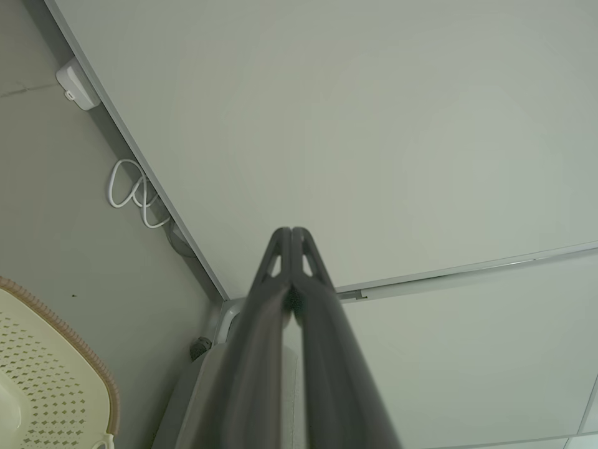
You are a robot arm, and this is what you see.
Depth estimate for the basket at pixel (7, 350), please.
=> The depth is 386 millimeters.
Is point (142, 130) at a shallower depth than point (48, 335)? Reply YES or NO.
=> NO
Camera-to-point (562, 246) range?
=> It's 794 millimeters away.
